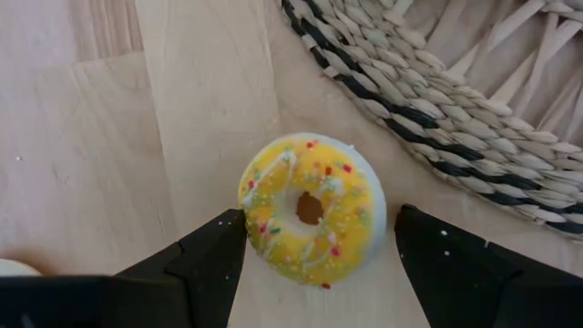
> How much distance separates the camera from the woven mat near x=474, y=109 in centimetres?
9.5cm
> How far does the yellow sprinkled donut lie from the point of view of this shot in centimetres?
9.4cm
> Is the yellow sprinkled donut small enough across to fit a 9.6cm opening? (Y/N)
Y
